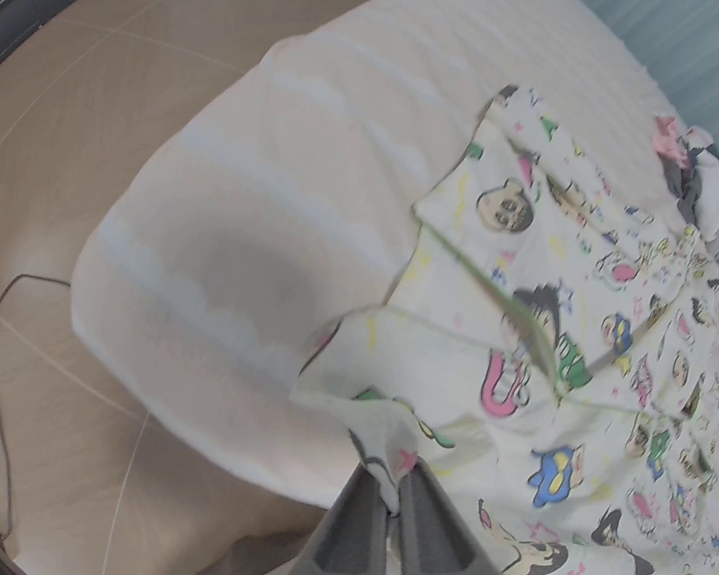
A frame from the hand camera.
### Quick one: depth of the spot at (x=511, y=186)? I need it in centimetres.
20.8

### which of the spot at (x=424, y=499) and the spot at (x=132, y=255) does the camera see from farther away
spot at (x=132, y=255)

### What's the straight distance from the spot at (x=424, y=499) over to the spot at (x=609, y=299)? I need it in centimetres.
25.9

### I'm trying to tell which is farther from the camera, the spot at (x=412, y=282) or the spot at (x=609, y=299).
spot at (x=609, y=299)

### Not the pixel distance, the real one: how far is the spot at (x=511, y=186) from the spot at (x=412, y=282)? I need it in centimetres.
12.3

